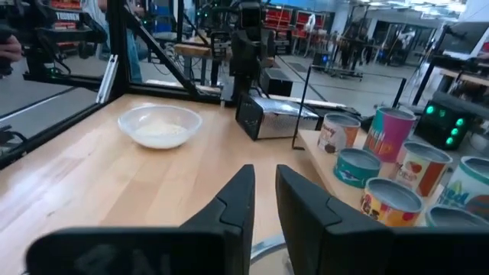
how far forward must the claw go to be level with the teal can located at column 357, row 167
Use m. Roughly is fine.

It's 0.22 metres.

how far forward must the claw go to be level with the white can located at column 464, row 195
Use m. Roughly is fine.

It's 0.14 metres.

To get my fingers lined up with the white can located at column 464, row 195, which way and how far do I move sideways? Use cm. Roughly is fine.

Estimate: 24 centimetres right.

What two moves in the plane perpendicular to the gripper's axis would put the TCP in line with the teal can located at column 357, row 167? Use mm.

Go 152 millimetres right and 108 millimetres down.

